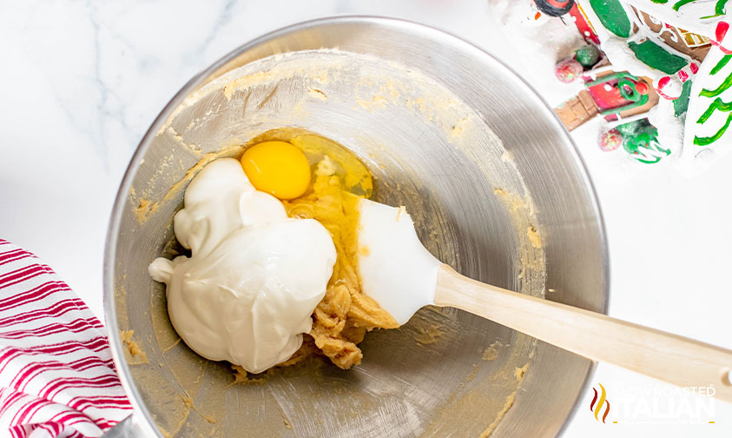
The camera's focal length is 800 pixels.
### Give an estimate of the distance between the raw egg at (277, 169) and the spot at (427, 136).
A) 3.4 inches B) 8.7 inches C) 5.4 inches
A)

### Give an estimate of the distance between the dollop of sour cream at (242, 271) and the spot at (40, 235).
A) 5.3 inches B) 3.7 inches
A)

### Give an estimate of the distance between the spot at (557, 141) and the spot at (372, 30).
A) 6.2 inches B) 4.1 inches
B)

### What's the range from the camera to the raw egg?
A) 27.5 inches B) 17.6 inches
B)

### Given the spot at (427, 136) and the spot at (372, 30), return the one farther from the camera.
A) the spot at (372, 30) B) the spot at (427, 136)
B)

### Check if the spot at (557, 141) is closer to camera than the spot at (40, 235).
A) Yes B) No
A)

